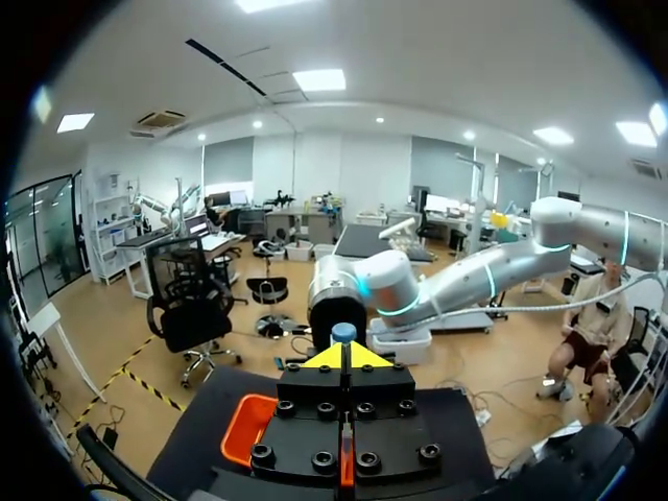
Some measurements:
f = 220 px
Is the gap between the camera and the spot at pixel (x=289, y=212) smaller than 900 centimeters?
Yes
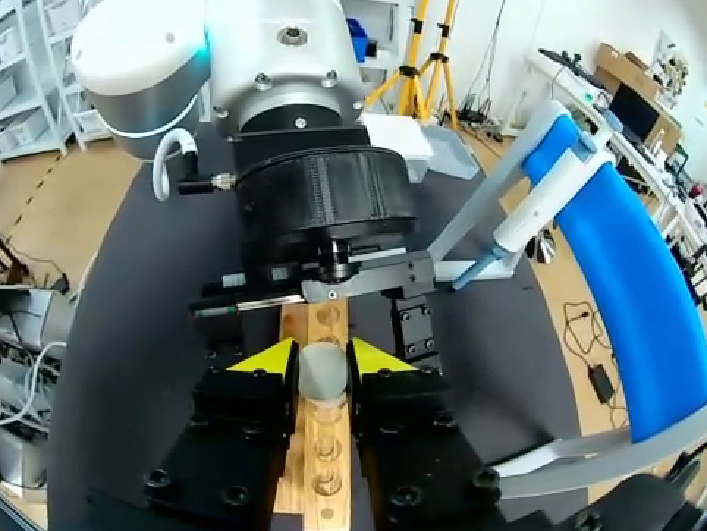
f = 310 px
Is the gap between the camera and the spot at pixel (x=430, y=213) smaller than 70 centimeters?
Yes
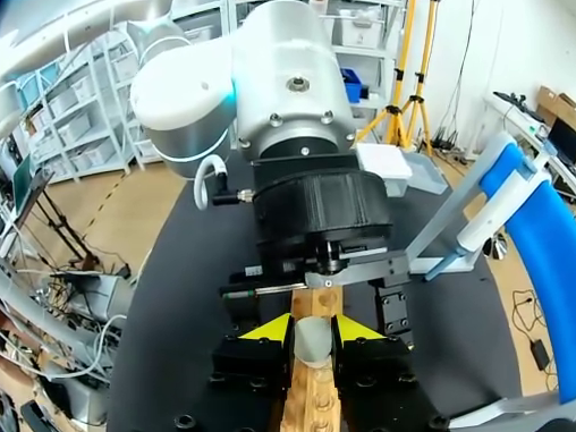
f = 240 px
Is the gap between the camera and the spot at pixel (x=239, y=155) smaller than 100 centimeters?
Yes
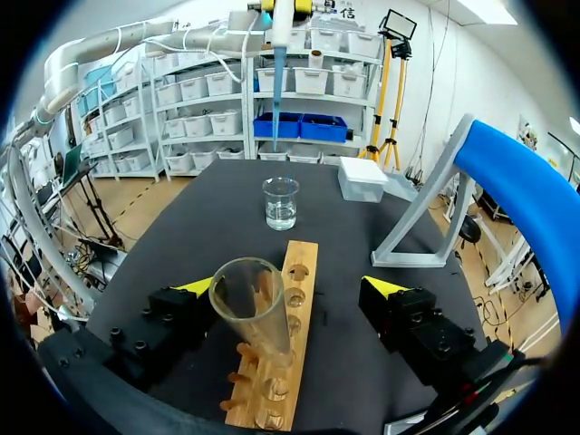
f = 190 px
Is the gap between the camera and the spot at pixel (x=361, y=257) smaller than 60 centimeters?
Yes
